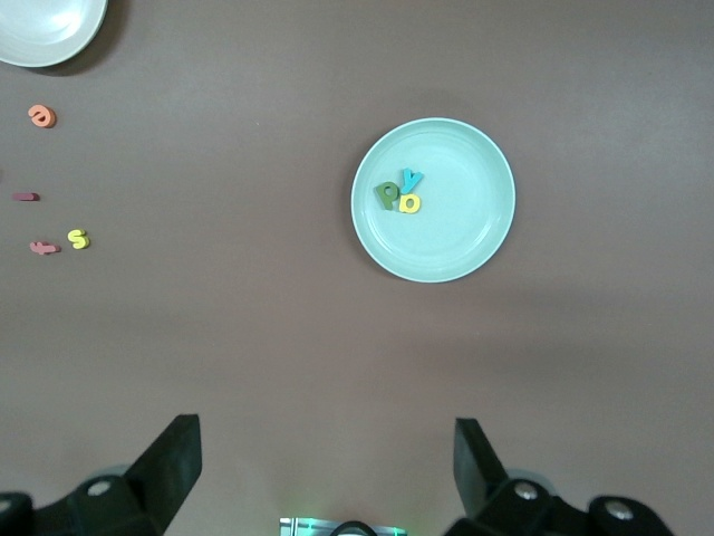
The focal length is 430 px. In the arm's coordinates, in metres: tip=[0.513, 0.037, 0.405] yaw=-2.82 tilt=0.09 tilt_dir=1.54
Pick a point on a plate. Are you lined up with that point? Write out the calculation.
Plate: pixel (440, 242)
Spot straight below the gripper: (358, 252)
Gap right in the picture ≈ 0.104 m
Gap up in the picture ≈ 0.013 m
Picture right, in the arm's axes = (cos(yaw), sin(yaw)) = (cos(-2.82), sin(-2.82)) = (-0.949, -0.316)
Picture up, in the arm's axes = (-sin(yaw), cos(yaw)) = (0.316, -0.949)
Move = gap right * picture right + gap up * picture up = 0.104 * (-0.949, -0.316) + 0.013 * (0.316, -0.949) = (-0.095, -0.045) m
New position = tip + move = (0.513, 0.037) + (-0.095, -0.045) = (0.418, -0.008) m
Distance to move = sqrt((-0.095)^2 + (-0.045)^2) = 0.105 m
Lined up (within 0.02 m)? 0.105 >= 0.02, so no
